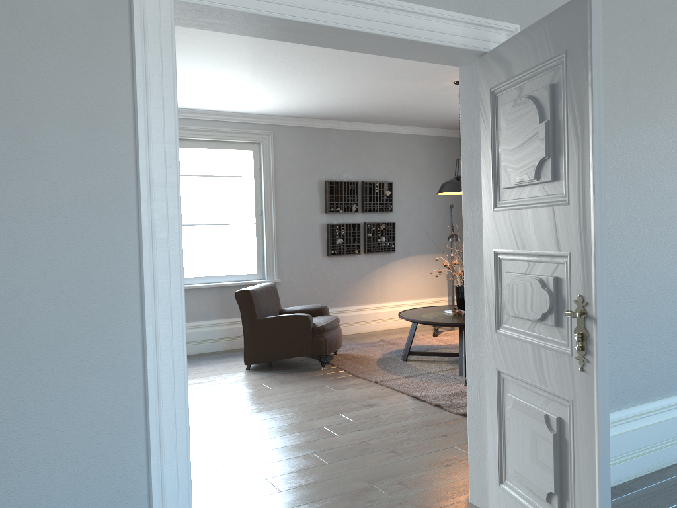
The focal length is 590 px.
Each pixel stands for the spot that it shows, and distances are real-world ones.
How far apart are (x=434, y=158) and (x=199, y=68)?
4.19 metres

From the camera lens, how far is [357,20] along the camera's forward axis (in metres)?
2.21

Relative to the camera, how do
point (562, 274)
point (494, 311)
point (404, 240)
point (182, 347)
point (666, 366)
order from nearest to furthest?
point (182, 347) < point (562, 274) < point (494, 311) < point (666, 366) < point (404, 240)

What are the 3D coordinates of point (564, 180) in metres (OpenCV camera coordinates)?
(0.79, -0.25, 2.06)

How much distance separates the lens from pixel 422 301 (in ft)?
26.9

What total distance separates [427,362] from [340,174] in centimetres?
286

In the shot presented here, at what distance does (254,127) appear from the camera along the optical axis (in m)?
6.97

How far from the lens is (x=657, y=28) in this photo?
3.14 meters

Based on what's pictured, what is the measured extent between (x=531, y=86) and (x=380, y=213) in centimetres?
563

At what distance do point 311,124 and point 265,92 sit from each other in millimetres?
1511

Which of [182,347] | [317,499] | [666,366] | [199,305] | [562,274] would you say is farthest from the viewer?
[199,305]

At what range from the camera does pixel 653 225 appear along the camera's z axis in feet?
10.3

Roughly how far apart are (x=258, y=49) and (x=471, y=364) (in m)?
3.00

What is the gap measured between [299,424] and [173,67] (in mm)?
2804

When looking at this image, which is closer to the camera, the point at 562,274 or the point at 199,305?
the point at 562,274

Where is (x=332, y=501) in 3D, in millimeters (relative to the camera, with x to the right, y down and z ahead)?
(-27, 1225, 2864)

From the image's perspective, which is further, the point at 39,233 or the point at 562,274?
the point at 562,274

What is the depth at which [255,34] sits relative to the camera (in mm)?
2218

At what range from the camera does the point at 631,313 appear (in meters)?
3.06

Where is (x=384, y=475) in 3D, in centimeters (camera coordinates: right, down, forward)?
(25, 121, 314)

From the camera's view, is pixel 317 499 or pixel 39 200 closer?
pixel 39 200

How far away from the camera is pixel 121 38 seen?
5.97ft

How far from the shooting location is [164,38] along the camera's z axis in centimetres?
187
